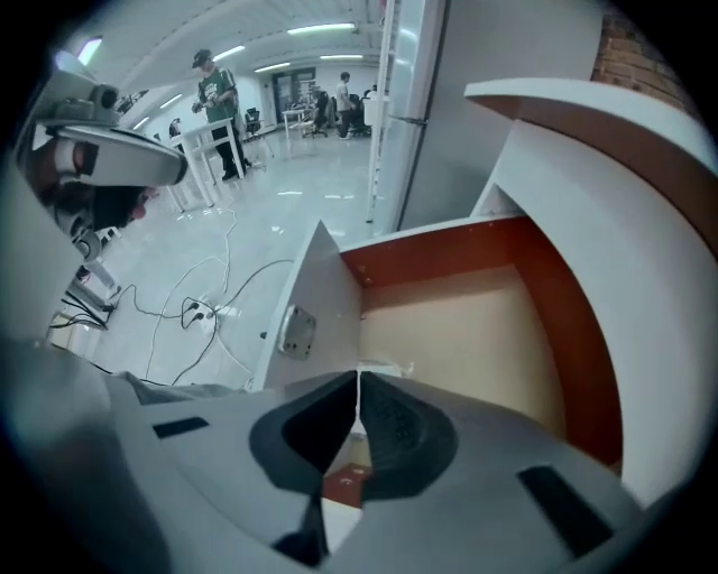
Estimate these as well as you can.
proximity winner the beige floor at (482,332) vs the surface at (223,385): beige floor at (482,332)
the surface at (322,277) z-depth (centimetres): 20
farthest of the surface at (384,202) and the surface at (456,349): surface at (384,202)
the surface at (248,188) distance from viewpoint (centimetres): 159
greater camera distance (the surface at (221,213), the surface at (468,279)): surface at (221,213)
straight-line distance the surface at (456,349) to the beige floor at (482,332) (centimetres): 4
